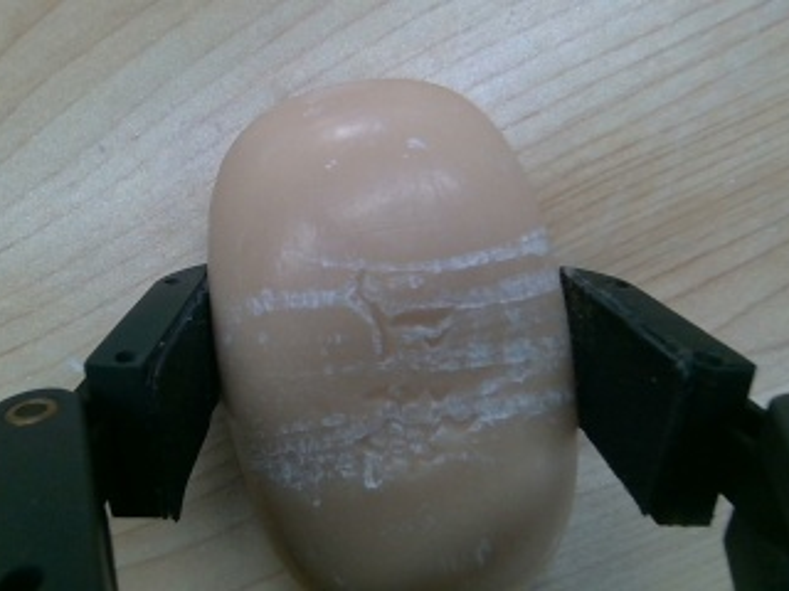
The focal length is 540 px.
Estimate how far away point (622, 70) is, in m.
0.103
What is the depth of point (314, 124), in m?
0.075
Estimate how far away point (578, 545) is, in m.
0.109
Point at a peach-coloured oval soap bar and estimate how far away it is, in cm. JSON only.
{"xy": [378, 195], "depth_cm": 7.0}
